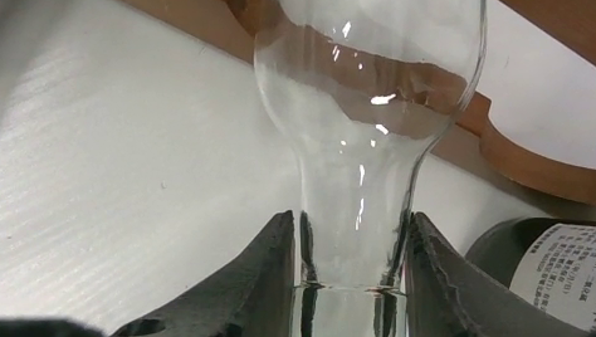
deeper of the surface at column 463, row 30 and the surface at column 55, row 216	The surface at column 55, row 216
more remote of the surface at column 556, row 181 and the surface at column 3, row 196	The surface at column 556, row 181
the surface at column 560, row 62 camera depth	0.253 meters
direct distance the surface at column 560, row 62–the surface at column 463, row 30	0.149 meters
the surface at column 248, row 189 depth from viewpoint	0.198 meters
